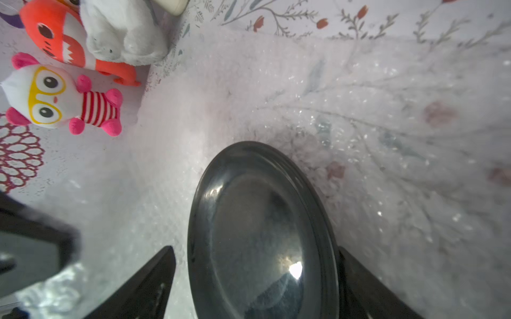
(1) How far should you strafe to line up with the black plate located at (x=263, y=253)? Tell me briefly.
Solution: From here, 0.006 m right.
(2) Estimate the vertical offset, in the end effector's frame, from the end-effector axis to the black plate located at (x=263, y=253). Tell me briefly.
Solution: You'd move 0.023 m down.
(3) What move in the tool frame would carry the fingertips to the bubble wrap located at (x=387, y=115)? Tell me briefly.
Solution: Go 0.073 m right, 0.062 m up and 0.036 m forward.
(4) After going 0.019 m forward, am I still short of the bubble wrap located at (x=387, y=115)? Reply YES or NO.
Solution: YES.
